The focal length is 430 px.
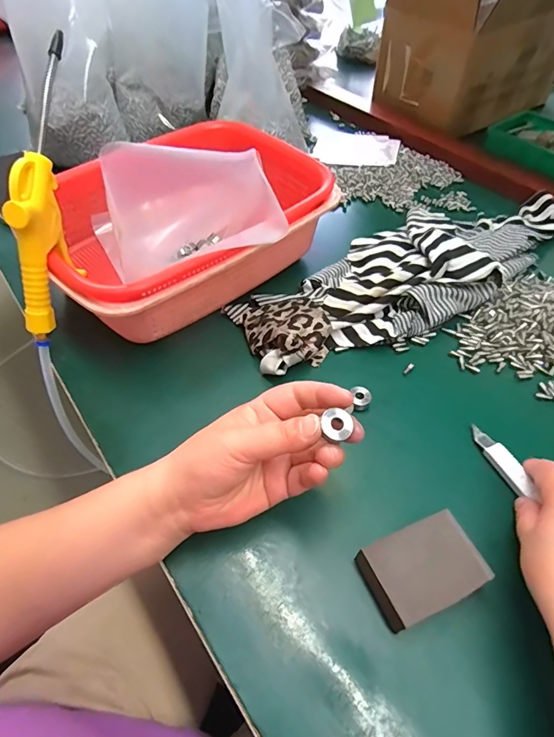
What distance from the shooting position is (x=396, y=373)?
39.9cm

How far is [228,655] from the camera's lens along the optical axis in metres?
0.25

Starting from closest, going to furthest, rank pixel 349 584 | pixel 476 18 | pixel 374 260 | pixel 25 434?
1. pixel 349 584
2. pixel 374 260
3. pixel 476 18
4. pixel 25 434

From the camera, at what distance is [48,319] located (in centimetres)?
36.4

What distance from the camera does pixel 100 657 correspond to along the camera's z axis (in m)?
0.41

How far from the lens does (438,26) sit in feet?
2.01

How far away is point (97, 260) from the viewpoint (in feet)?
1.55

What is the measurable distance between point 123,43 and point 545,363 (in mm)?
657

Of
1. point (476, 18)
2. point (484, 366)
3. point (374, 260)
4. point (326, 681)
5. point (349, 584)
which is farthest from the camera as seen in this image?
point (476, 18)

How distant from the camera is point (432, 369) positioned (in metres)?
0.40

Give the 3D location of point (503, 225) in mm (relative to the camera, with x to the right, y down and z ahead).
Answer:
(263, -165, 505)

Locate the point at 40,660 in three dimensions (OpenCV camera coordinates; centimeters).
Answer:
(-24.0, 29.7, 41.8)

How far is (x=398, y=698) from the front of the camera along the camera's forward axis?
0.24 meters

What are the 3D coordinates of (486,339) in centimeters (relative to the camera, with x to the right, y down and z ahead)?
(20.4, -2.8, 42.0)

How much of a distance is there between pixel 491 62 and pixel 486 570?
685 millimetres

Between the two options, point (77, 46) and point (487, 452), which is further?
point (77, 46)

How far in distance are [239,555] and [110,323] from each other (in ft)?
0.71

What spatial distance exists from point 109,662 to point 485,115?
904 millimetres

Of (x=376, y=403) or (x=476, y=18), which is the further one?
(x=476, y=18)

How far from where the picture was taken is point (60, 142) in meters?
0.56

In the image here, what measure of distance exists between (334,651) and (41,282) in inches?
13.72

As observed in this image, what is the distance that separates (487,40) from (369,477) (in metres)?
0.62

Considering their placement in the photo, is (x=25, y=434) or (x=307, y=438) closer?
(x=307, y=438)
